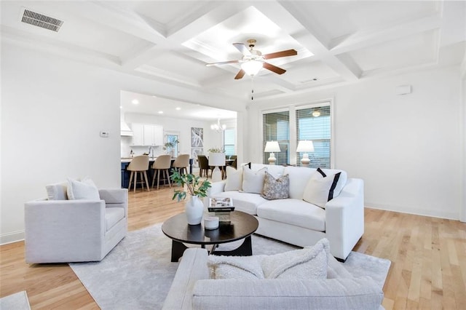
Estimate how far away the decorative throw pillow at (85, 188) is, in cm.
248.0
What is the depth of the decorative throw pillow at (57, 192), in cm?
239.8
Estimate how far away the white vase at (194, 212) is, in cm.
228.5
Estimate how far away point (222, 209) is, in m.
2.35
